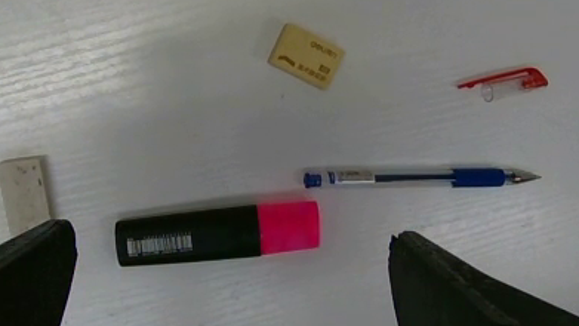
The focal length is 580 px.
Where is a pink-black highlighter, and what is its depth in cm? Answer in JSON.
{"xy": [253, 230], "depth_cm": 29.8}
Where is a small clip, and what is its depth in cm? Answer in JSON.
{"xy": [523, 79], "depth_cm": 32.2}
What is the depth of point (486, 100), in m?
0.321
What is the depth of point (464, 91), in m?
0.319
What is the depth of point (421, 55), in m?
0.311
